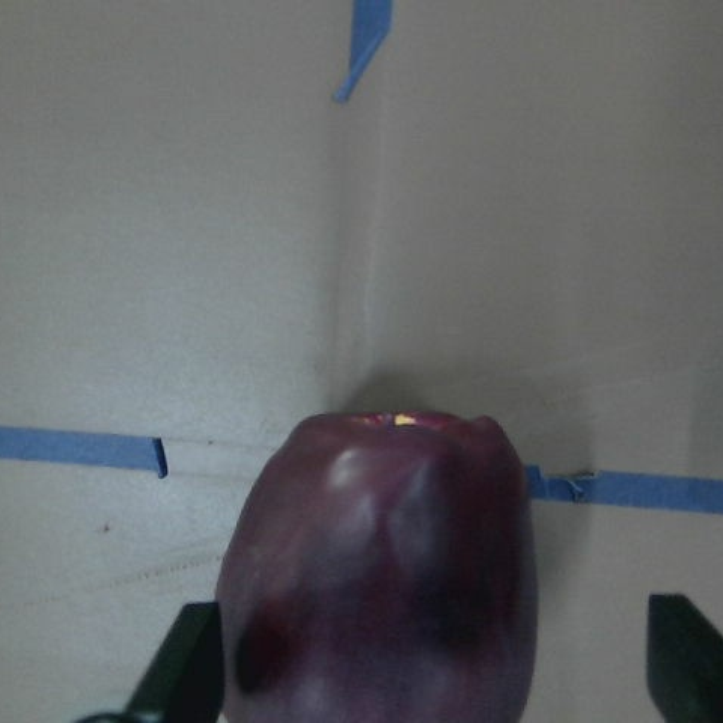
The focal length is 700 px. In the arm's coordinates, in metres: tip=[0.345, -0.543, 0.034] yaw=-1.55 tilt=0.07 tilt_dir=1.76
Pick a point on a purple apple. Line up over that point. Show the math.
Purple apple: pixel (377, 583)
Spot straight below the gripper: (430, 615)
Offset right in the picture ≈ -0.011 m
Offset up in the picture ≈ 0.016 m
Picture right, in the arm's axes = (cos(yaw), sin(yaw)) = (cos(-1.55), sin(-1.55)) = (0.021, -1.000)
Picture up, in the arm's axes = (-sin(yaw), cos(yaw)) = (1.000, 0.021)
Move = offset right × picture right + offset up × picture up = -0.011 × (0.021, -1.000) + 0.016 × (1.000, 0.021) = (0.016, 0.011) m
Goal = tip + move = (0.345, -0.543) + (0.016, 0.011) = (0.361, -0.532) m
Distance to move = √(0.016² + 0.011²) = 0.019 m
Already lined up (within 0.02 m)? 0.019 < 0.02, so yes
